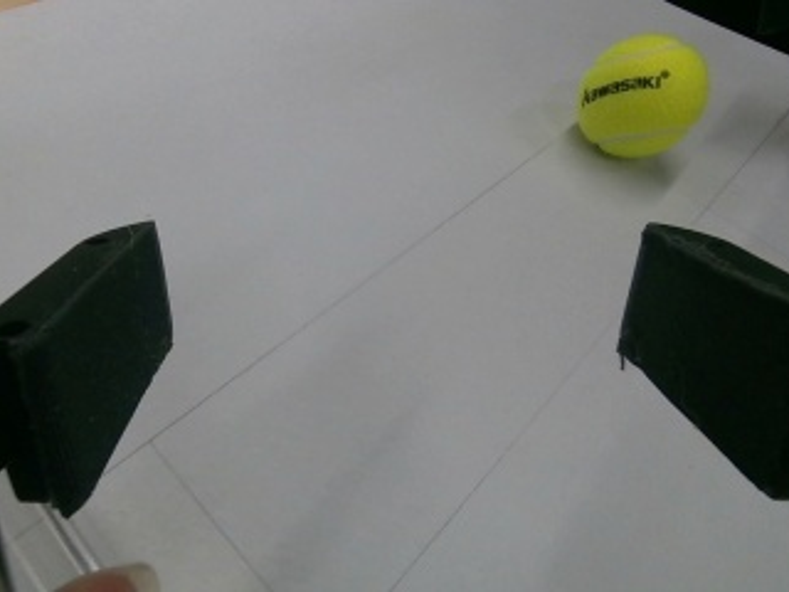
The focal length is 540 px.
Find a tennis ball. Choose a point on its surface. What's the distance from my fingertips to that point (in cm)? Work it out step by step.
Where the fingertips would meet: at (386, 273), depth ≈ 10.8 cm
Tennis ball: at (644, 94), depth ≈ 28.0 cm
Forward = object depth - fingertip depth = 28.0 - 10.8 = 17.2 cm
Right of the fingertips ≈ 14.4 cm
Down from the fingertips ≈ -10.2 cm
Total distance = √(forward² + right² + down²) = √(17.2² + 14.4² + (-10.2)²) = 24.6 cm
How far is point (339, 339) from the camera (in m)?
0.221
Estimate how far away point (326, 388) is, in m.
0.207
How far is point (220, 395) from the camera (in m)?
0.198
